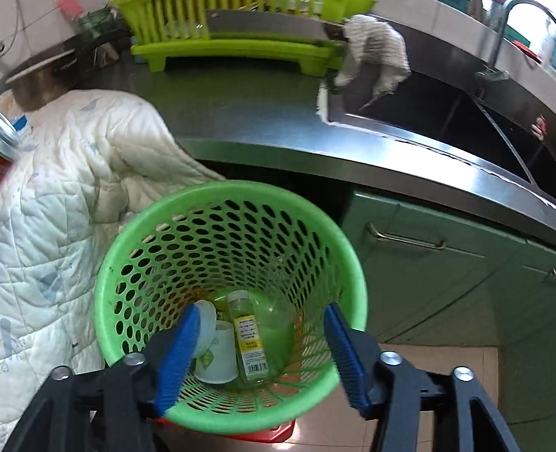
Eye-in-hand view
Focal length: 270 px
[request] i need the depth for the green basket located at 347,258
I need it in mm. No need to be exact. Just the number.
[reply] 262
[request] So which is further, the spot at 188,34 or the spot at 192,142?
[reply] spot at 188,34
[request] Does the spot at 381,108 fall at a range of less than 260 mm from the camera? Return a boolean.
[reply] False
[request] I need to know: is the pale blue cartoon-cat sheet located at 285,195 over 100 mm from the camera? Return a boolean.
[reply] Not in the image
